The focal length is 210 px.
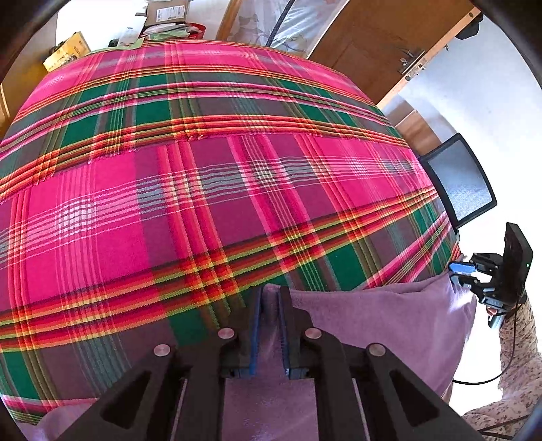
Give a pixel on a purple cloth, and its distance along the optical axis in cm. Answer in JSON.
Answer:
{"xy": [372, 322], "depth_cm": 14.2}

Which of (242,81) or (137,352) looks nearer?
(137,352)

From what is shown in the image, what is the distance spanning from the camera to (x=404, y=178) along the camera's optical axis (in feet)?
0.952

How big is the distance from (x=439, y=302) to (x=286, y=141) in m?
0.272

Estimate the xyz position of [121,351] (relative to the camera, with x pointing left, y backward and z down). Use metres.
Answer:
(0.086, -0.084, 0.066)

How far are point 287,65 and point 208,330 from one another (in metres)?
0.445

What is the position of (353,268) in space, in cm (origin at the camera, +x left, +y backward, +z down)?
(-7.3, -17.0, 2.7)

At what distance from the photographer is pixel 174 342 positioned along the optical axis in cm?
10.0

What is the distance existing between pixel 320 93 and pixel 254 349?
38.5 centimetres

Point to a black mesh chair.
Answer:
[457,179]

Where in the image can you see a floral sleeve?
(518,339)

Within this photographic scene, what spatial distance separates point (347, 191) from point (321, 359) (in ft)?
0.592

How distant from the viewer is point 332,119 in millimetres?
261

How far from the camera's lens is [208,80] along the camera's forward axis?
0.195 m

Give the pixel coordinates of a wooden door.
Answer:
[372,44]

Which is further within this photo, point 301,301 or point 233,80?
point 233,80

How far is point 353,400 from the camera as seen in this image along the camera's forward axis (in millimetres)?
43

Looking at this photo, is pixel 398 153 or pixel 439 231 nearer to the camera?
pixel 439 231

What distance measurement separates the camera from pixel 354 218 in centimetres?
19.4

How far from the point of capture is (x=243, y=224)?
0.473ft

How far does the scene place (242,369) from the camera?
6.5 centimetres
